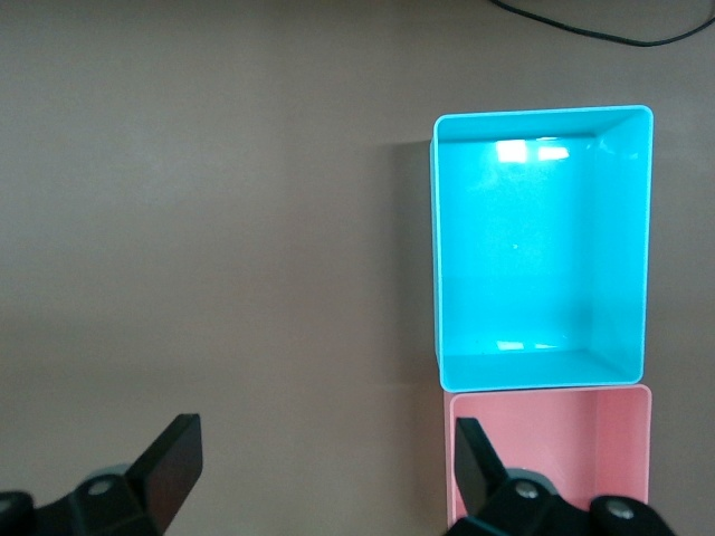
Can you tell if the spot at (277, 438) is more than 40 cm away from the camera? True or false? True.
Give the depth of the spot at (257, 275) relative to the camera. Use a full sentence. Along the camera's viewing axis, the spot at (257, 275) is 59.8 cm out.
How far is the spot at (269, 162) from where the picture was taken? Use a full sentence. The image puts the spot at (269, 162) at a depth of 58.0 cm.
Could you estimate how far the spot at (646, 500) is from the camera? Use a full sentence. The estimated depth of the spot at (646, 500) from the camera is 52.6 cm.
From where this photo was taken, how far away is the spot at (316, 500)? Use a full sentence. Looking through the camera, the spot at (316, 500) is about 63.5 cm away.
